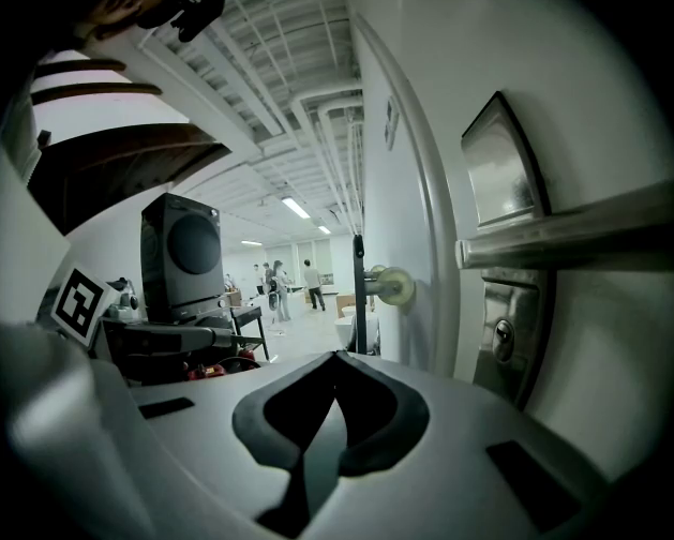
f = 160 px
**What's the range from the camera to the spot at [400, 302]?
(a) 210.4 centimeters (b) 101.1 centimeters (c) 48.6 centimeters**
c

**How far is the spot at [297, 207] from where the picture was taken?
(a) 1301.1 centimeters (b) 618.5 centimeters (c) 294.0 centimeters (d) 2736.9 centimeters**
c

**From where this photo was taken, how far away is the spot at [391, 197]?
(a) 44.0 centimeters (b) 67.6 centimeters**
b

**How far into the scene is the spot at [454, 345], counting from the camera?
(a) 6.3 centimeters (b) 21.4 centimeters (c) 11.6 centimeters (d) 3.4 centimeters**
b

